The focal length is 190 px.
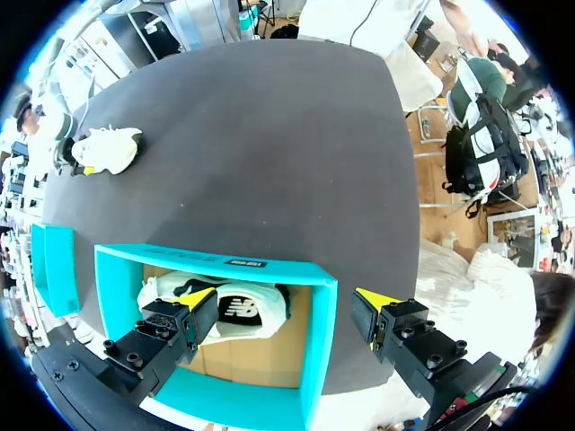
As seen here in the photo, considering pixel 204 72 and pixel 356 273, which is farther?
pixel 204 72

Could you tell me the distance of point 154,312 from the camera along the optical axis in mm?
61

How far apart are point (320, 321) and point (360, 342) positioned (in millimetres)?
181

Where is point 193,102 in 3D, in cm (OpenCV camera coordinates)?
(-22.7, -28.9, 36.3)

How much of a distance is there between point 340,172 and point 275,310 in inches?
10.52

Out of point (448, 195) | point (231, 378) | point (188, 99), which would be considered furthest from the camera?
point (448, 195)

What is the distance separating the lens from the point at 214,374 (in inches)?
11.61

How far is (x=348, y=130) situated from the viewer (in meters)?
0.356

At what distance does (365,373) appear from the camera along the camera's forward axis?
0.303 metres

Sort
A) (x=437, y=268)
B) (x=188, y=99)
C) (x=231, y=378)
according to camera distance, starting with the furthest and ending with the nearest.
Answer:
(x=437, y=268), (x=188, y=99), (x=231, y=378)

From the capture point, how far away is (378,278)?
326mm

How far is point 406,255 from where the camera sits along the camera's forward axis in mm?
331

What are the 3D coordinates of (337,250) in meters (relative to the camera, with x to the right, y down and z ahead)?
(0.093, 0.054, 0.331)

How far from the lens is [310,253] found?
33.0 centimetres

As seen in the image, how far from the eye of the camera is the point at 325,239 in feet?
1.093

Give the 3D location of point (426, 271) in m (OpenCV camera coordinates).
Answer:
(0.526, 0.194, 0.551)

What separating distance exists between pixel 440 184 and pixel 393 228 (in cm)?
132.3

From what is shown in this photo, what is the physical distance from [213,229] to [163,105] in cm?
38.1

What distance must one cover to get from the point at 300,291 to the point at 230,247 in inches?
5.84

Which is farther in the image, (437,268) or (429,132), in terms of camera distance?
(429,132)

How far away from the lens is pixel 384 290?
32.4 centimetres

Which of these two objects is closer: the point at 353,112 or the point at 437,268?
the point at 353,112

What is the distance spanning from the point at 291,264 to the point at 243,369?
0.863 feet
